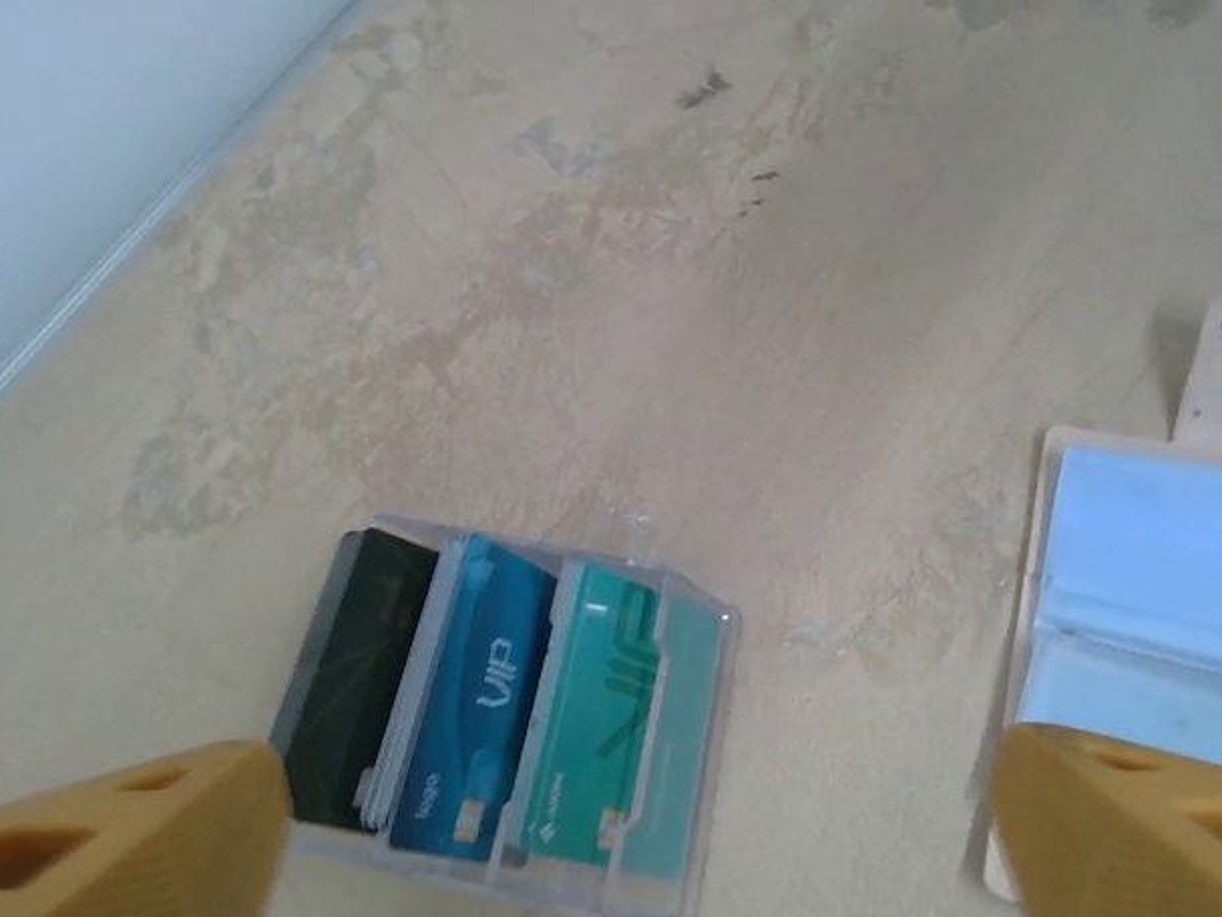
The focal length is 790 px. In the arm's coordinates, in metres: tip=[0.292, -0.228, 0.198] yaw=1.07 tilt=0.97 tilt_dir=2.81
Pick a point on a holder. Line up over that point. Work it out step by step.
Holder: pixel (1164, 604)
Where the gripper would land: (761, 851)
Error right in the image ≈ 0.134 m
Error up in the image ≈ 0.071 m
Image right, in the arm's axes = (cos(yaw), sin(yaw)) = (cos(1.07), sin(1.07)) = (0.480, 0.877)
Image up, in the arm's axes = (-sin(yaw), cos(yaw)) = (-0.877, 0.480)
Move = error right × image right + error up × image up = 0.134 × (0.480, 0.877) + 0.071 × (-0.877, 0.480) = (0.002, 0.152) m
New position = tip + move = (0.292, -0.228) + (0.002, 0.152) = (0.294, -0.076) m
Distance to move = √(0.002² + 0.152²) = 0.152 m
Already lined up (within 0.02 m)? 0.152 ≥ 0.02, so no
